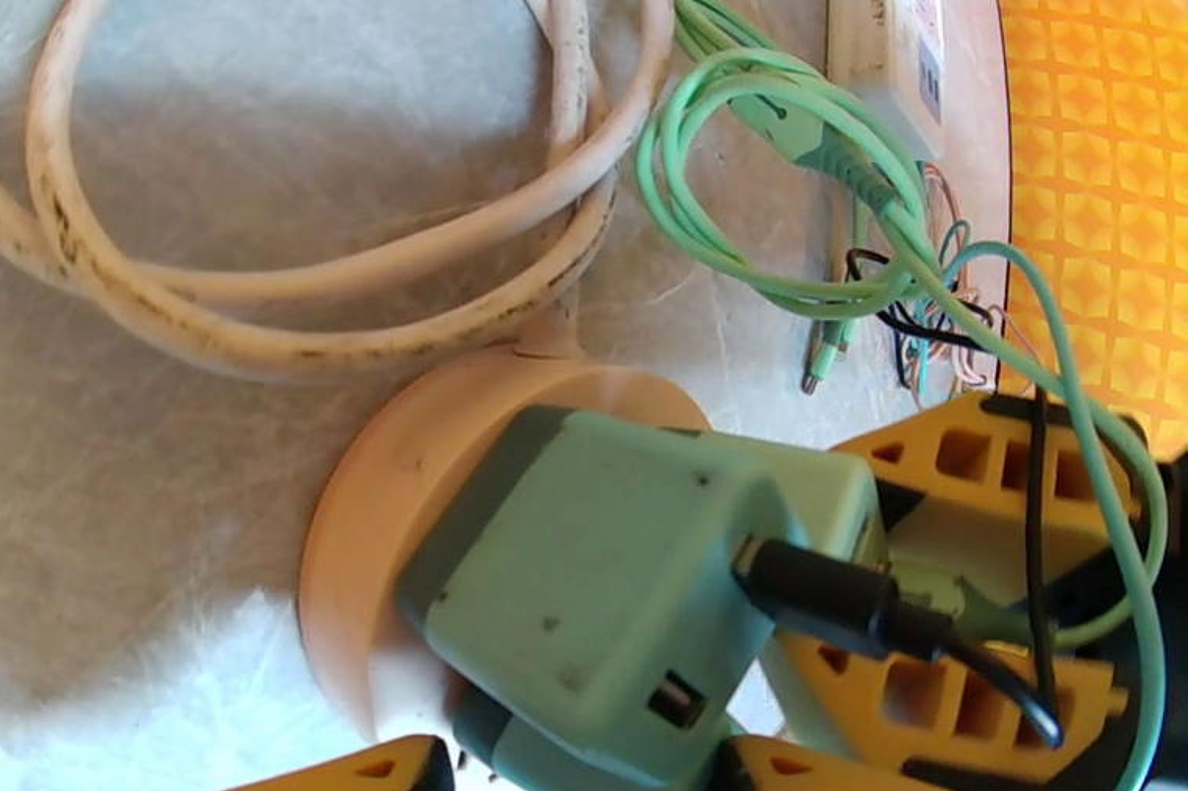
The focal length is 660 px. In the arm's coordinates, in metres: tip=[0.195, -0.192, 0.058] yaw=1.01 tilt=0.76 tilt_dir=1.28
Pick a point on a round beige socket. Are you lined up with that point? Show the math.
Round beige socket: pixel (405, 467)
Where the gripper would land if it went straight down: (586, 749)
Error right in the image ~ -0.005 m
Error up in the image ~ 0.037 m
Image right, in the arm's axes = (cos(yaw), sin(yaw)) = (cos(1.01), sin(1.01)) = (0.532, 0.847)
Image up, in the arm's axes = (-sin(yaw), cos(yaw)) = (-0.847, 0.532)
Move = error right * image right + error up * image up = -0.005 * (0.532, 0.847) + 0.037 * (-0.847, 0.532) = (-0.034, 0.015) m
New position = tip + move = (0.195, -0.192) + (-0.034, 0.015) = (0.161, -0.177) m
Length of the move = sqrt((-0.034)**2 + 0.015**2) = 0.037 m
Lined up (within 0.02 m)? 0.037 >= 0.02, so no
